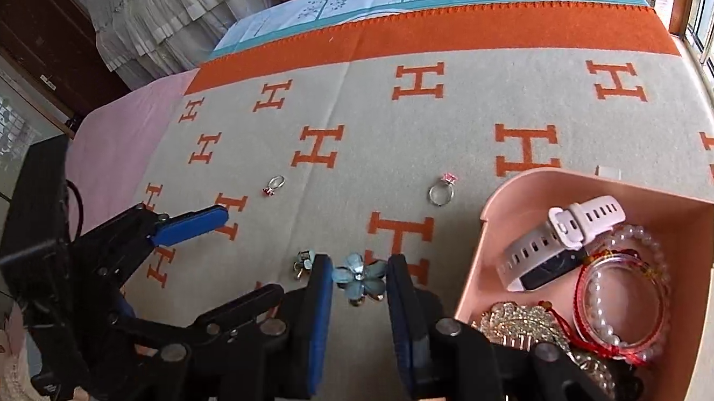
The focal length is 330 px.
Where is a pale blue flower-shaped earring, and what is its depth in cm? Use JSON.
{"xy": [361, 279], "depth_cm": 12.9}
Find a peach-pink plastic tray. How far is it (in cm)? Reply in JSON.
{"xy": [505, 221], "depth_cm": 17.2}
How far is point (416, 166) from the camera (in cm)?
23.8
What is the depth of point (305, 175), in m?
0.279
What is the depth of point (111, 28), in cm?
150.2
